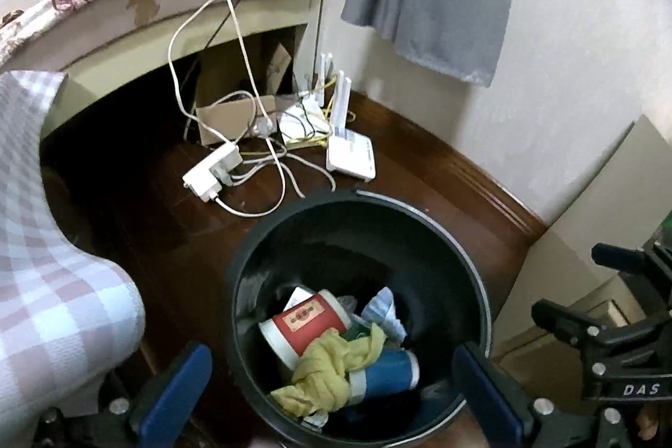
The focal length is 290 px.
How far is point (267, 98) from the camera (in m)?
0.611
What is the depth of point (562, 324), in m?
0.116
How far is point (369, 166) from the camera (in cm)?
63.7
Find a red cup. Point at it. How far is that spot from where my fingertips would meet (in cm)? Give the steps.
Where the fingertips would meet: pixel (327, 337), depth: about 13.1 cm
Red cup: pixel (290, 331), depth: about 28.0 cm
Forward = object depth - fingertip depth = 28.0 - 13.1 = 14.9 cm
Right of the fingertips: about -3.6 cm
Down from the fingertips: about 3.4 cm
Distance = sqrt(forward^2 + right^2 + down^2) = sqrt(14.9^2 + (-3.6)^2 + 3.4^2) = 15.7 cm
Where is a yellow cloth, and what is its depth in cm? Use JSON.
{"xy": [319, 384], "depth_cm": 23.2}
